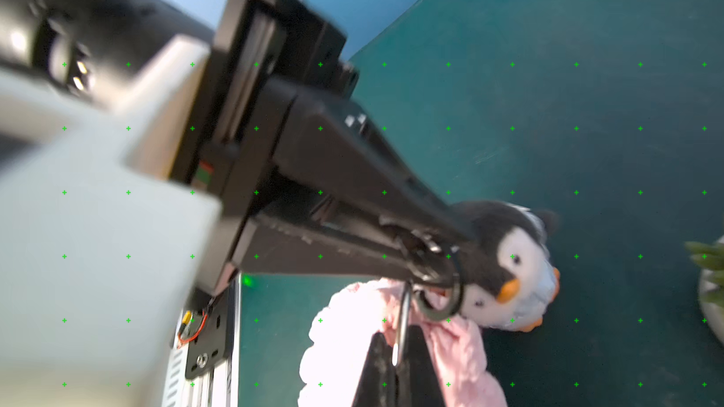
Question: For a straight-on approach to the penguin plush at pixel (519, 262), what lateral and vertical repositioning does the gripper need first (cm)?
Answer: right by 6.0 centimetres, up by 0.1 centimetres

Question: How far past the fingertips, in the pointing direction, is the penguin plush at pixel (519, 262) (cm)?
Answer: 4.0 centimetres

